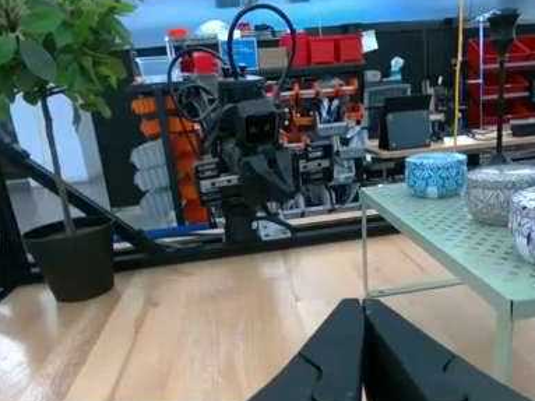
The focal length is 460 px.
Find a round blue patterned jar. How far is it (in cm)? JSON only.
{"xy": [433, 168], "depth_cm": 43.9}
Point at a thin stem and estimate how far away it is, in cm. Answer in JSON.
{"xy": [64, 199], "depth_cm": 65.4}
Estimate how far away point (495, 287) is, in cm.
24.9
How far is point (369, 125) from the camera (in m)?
2.610
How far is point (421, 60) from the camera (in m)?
2.726
